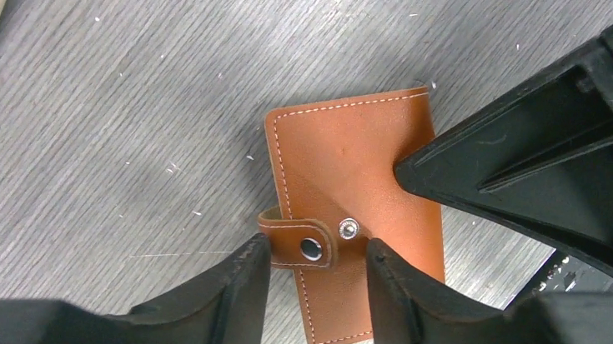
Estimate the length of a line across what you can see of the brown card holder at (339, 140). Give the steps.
Real span ≈ 10.2 cm
Edges: (336, 100), (366, 338)
Span in pixels = √((366 − 336)² + (338 − 100)²) = 240 px
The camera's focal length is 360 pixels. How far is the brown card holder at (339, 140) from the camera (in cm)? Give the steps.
Distance from the camera = focal length × real span / span in pixels = 360 × 10.2 / 240 = 15.3 cm
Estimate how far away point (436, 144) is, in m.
0.129
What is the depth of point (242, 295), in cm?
9.8
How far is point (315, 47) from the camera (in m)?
0.158
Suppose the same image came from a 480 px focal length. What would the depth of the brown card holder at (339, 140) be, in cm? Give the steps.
Distance from the camera = focal length × real span / span in pixels = 480 × 10.2 / 240 = 20.4 cm
